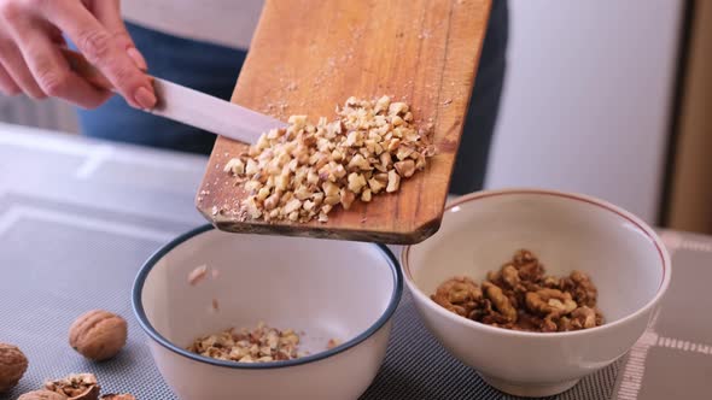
<question>What does the whole walnut at pixel (98, 335) measure across (centimeters)? Leave out the unit.</question>
<answer>3.1</answer>
<question>Could you tell me how far apart the whole walnut at pixel (98, 335) and the blue rim of bowl at pixel (257, 366) really are (centimeters)? Leave out the unit.</question>
<answer>13.8</answer>
<question>How much length does the blue rim of bowl have (centimeters)? Leave out the unit.</question>
<answer>15.2</answer>
